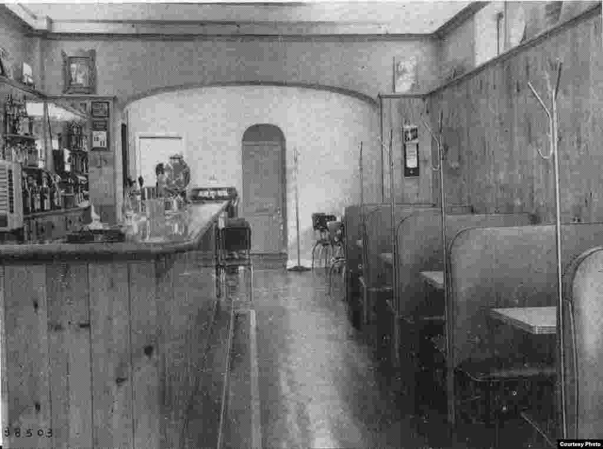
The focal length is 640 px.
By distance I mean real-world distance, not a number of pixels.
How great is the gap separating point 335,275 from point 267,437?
20.6ft

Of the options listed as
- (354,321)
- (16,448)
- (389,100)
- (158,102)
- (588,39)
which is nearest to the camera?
(16,448)

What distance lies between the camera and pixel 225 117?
1149 centimetres

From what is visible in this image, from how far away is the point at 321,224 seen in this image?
1023 cm

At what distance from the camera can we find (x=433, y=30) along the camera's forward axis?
9297 mm

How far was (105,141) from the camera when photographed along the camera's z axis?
905cm

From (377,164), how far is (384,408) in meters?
6.89

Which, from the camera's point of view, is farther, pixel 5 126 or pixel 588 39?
pixel 5 126

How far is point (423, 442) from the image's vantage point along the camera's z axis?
125 inches

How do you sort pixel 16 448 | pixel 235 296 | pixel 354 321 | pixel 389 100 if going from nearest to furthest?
1. pixel 16 448
2. pixel 354 321
3. pixel 235 296
4. pixel 389 100

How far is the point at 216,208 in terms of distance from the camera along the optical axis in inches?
225

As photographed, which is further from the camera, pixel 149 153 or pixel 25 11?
pixel 149 153

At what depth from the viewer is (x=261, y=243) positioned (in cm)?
1290

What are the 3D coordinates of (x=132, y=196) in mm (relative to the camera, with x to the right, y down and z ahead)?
(-1583, -265, 5996)

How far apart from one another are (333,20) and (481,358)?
689 centimetres

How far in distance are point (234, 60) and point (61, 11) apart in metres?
2.37

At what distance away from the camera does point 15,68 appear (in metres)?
8.11

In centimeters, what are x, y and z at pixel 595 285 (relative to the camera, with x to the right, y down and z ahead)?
(88, 18, 190)

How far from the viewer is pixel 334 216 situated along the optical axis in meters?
10.3

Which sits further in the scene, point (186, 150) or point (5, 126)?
point (186, 150)

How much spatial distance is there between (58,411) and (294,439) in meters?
1.19

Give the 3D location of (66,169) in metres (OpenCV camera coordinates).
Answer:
(-2.98, -0.70, 8.12)

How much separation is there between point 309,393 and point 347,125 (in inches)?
304
